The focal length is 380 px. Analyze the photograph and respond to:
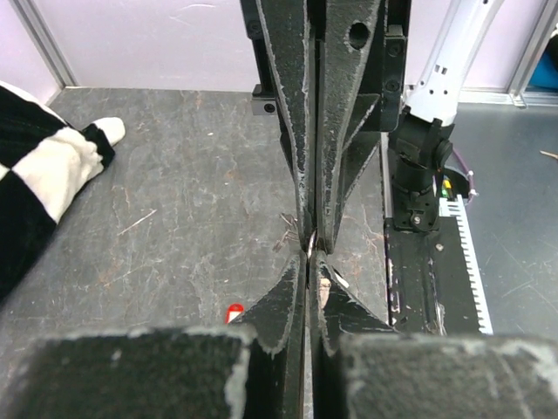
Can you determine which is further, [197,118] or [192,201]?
[197,118]

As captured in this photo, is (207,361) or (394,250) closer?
(207,361)

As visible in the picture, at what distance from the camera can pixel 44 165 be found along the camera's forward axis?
1.854 ft

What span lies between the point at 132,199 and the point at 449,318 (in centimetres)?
52.4

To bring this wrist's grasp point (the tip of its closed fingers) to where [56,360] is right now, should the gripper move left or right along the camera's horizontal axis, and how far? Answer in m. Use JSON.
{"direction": "left", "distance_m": 0.031}

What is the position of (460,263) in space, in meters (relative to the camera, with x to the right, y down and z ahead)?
(0.262, 0.077, 0.521)

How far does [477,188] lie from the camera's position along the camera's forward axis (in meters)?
0.610

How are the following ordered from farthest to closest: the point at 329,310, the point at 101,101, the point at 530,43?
the point at 101,101
the point at 530,43
the point at 329,310

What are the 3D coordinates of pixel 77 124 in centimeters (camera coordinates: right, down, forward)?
(-40.8, -17.3, 80.2)

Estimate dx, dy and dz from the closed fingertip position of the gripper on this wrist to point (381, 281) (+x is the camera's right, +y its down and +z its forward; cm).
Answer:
(13.2, 8.2, 36.8)

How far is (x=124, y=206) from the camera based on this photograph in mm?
646

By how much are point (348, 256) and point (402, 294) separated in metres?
0.094

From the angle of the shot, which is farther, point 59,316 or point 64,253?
point 64,253

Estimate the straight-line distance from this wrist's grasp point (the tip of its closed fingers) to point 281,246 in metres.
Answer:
0.421

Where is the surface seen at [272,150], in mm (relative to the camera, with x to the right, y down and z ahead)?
(-11, -110, 711)

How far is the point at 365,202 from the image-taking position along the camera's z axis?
611mm

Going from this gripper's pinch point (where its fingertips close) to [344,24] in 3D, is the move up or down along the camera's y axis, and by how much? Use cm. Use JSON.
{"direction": "up", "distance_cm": 8.6}

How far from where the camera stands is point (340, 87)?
0.136m

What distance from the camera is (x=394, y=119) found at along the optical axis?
0.611 ft

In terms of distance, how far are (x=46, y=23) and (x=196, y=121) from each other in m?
0.393

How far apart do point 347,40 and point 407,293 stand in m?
0.433

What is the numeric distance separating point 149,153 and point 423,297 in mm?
543

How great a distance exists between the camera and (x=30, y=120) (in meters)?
0.567

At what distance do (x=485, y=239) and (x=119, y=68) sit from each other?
0.849 m

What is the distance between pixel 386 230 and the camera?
0.572 meters

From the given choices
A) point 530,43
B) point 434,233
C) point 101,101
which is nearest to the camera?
point 434,233

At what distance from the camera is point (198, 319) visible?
50.5 cm
